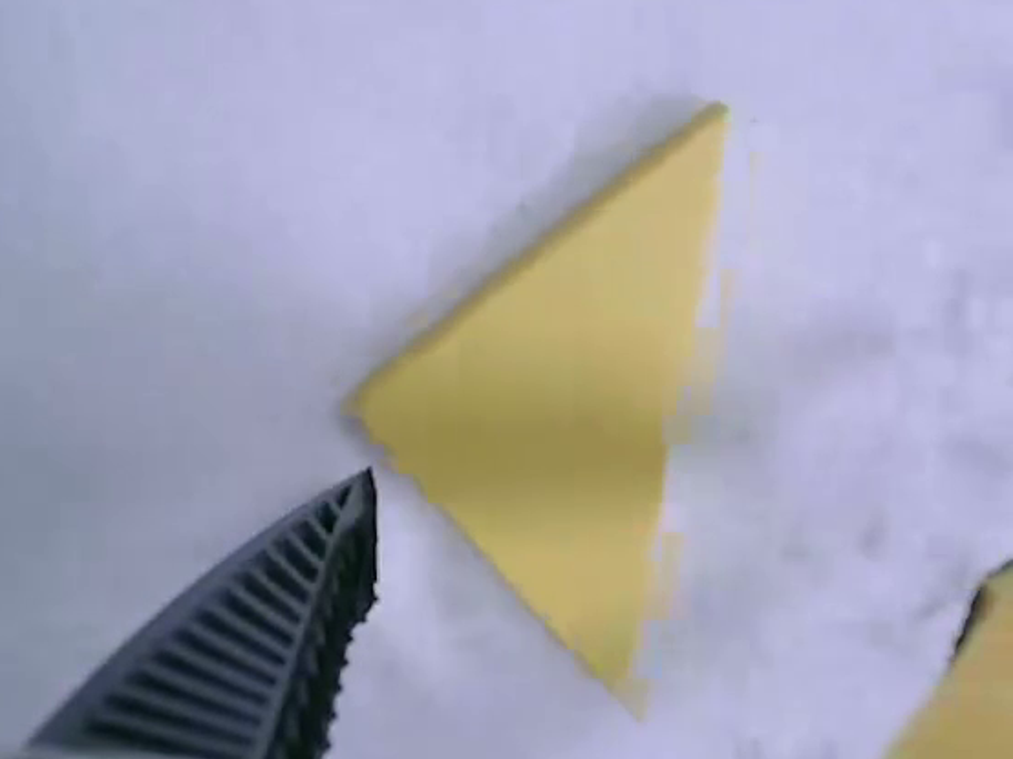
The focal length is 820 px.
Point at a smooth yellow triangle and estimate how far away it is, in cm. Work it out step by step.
Position in the image: (523, 412)
Endpoints: (405, 354), (673, 401)
Size in the image = √((673 − 405)² + (401 − 354)²) = 272 px
True size ≈ 4.4 cm
Distance = focal length × true size / size in the image = 820 × 4.4 / 272 = 13.3 cm
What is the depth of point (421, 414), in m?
0.14
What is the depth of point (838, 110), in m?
0.12
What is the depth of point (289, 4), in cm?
11.9
